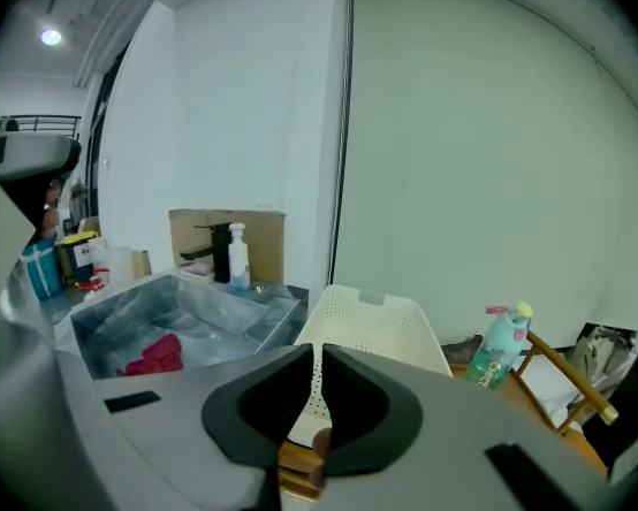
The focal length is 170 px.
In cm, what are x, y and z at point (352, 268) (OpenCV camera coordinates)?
(13.6, 5.3, 68.0)

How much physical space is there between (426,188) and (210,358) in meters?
0.84

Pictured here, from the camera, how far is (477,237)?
1.709 feet

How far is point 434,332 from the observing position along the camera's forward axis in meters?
0.65

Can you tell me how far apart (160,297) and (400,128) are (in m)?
1.01

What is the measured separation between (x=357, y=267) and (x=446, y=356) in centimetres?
48.5

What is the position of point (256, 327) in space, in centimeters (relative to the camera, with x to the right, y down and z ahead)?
(-12.1, 13.9, 31.0)

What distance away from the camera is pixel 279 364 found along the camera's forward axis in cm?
7.9

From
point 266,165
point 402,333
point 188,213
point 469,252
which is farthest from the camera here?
point 188,213

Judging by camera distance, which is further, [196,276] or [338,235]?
[338,235]

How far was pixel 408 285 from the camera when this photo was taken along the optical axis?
637 millimetres

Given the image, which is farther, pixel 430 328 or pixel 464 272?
pixel 464 272

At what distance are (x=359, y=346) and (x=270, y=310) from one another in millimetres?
267

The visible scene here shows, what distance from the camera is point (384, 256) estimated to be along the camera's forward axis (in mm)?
636

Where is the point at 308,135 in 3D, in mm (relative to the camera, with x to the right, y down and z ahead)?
(-29, -321, 407)

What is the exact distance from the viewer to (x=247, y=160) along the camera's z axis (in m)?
0.50

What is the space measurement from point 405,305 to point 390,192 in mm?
390

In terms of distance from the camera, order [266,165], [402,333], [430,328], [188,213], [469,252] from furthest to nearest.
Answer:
[188,213] > [469,252] > [266,165] > [402,333] > [430,328]

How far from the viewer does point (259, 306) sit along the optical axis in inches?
15.07

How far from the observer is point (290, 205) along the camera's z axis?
0.47 meters

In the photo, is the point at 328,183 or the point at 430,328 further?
the point at 328,183

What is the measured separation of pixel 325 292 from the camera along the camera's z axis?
1.460 feet

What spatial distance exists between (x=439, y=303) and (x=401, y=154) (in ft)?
1.96
